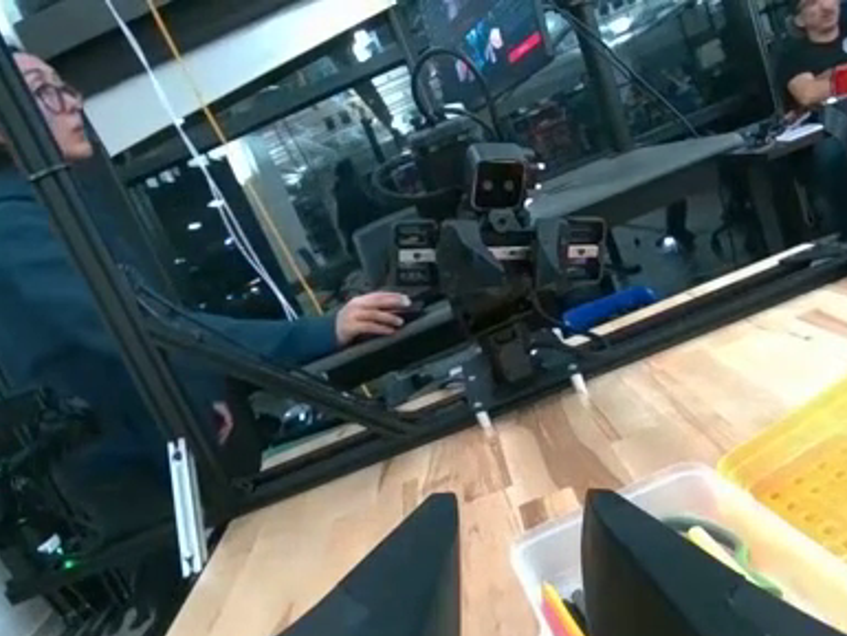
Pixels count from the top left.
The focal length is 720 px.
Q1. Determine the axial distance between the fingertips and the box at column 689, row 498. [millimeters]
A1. Approx. 288 mm.

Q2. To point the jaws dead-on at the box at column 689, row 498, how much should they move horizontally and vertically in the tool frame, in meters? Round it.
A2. Right by 0.13 m and down by 0.15 m.

